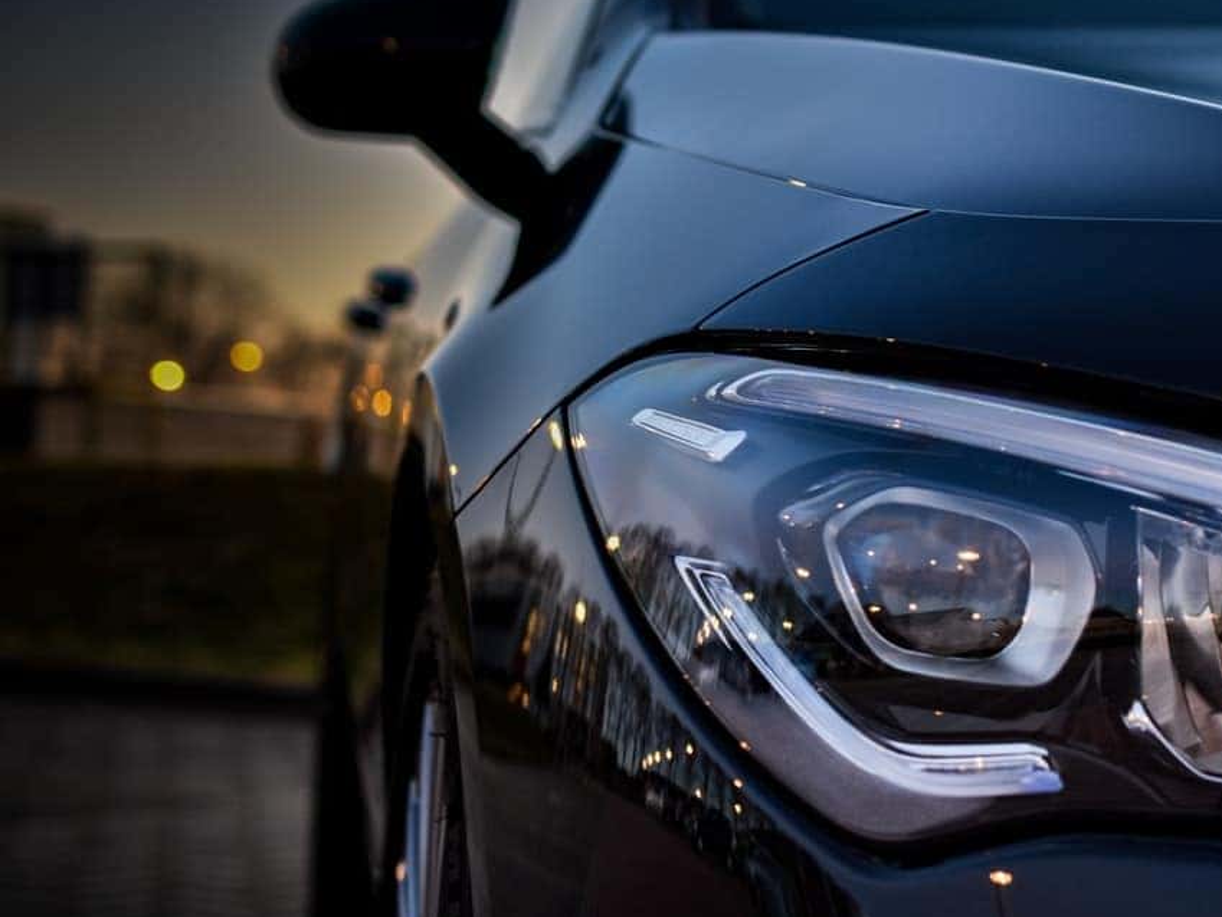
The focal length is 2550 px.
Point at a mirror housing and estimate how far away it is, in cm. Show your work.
Location: (415, 72)
Edge pixels: (311, 3), (547, 173)
Size in pixels = sqrt((547 - 311)**2 + (173 - 3)**2) = 291 px
Real size ~ 26.0 cm
Distance from the camera = focal length * real size / size in pixels = 2550 * 26.0 / 291 = 227.8 cm
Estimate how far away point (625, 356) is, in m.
1.696
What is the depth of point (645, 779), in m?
1.550
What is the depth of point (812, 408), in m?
1.586
